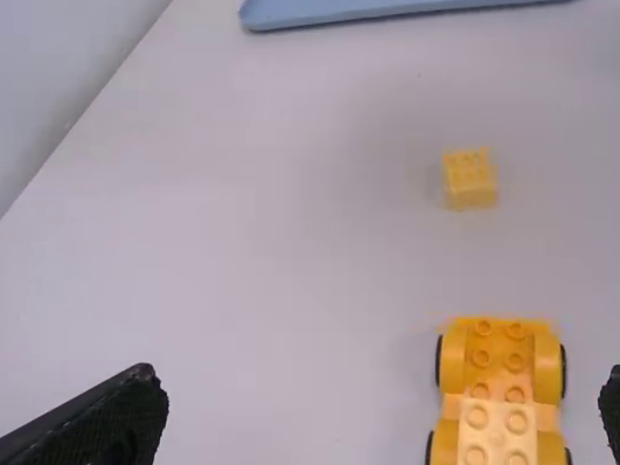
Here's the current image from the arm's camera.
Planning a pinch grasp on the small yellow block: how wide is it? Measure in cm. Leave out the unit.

3.5

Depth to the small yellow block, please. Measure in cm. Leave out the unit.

29.3

